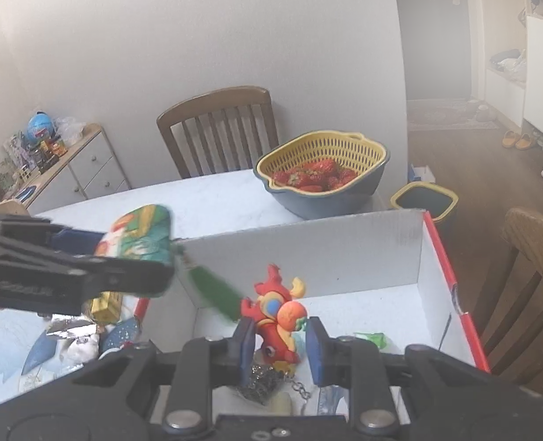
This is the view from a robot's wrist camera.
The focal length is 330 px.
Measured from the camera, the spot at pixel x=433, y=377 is 66 millimetres away.
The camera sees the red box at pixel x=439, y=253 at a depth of 254 millimetres.
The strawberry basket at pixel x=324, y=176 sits 495 millimetres from the camera.
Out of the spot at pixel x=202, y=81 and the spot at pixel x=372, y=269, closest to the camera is the spot at pixel x=372, y=269.
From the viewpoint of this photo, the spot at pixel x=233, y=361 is 90 millimetres away.
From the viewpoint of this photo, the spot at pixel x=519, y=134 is 1911 millimetres away.
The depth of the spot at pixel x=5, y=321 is 479 millimetres.
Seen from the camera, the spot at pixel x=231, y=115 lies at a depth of 1251 millimetres.
